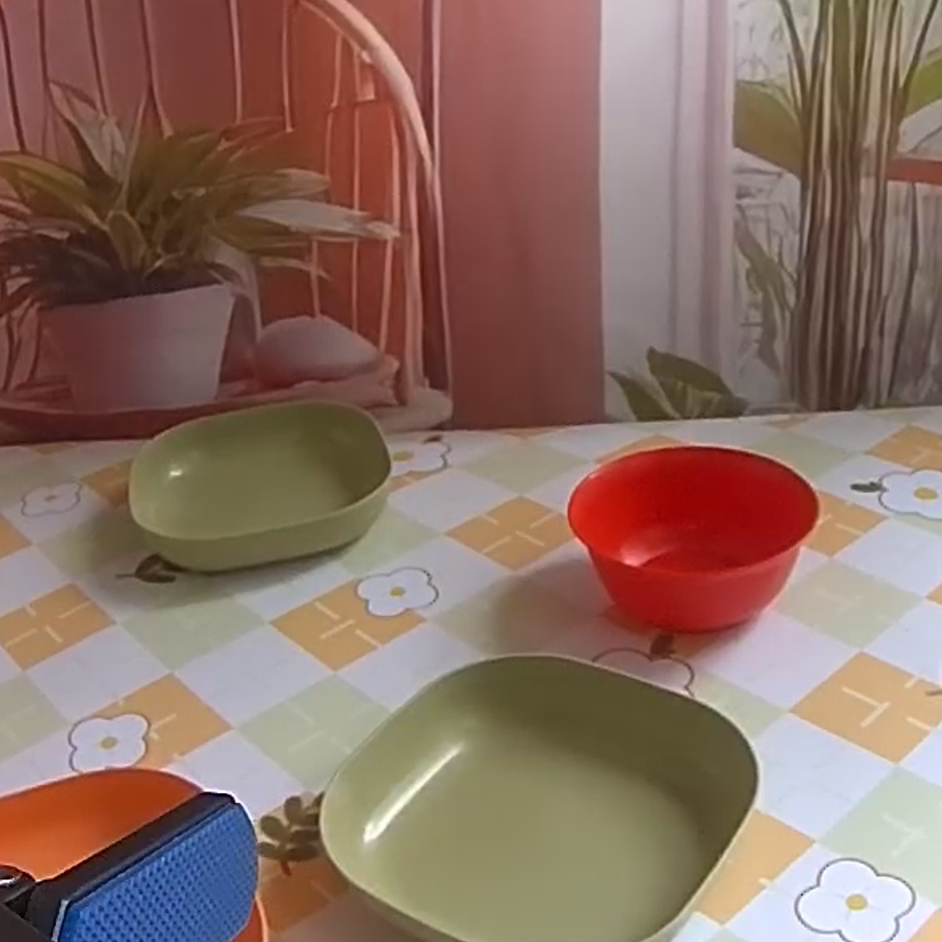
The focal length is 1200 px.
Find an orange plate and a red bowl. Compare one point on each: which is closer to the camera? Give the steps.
Orange plate: at (43, 827), depth ≈ 41.6 cm
Red bowl: at (693, 538), depth ≈ 61.3 cm
Comparison: 41.6 < 61.3
Closer: orange plate
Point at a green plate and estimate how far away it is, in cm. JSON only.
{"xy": [266, 480], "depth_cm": 68.8}
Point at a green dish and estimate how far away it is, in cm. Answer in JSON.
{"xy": [541, 819], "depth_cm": 45.8}
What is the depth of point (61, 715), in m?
0.505
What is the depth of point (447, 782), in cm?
47.0
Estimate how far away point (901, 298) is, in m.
0.879
